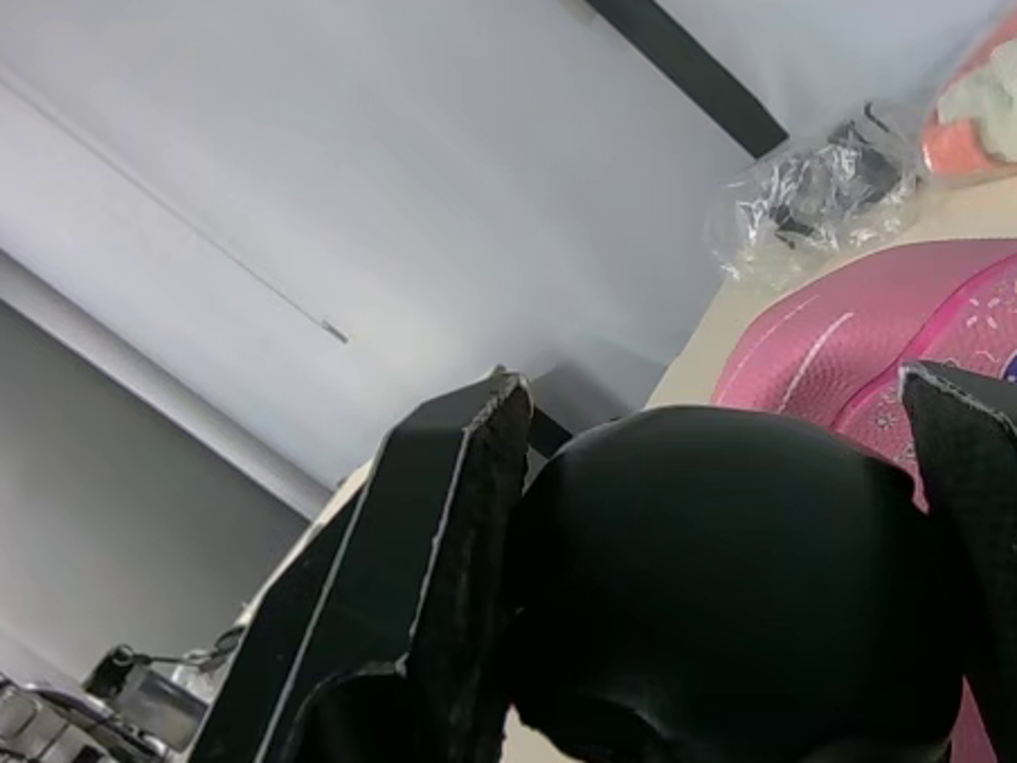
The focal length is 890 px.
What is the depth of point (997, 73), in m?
0.544
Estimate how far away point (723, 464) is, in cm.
8.3
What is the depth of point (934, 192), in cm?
64.0
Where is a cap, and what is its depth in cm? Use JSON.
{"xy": [716, 602], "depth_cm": 7.1}
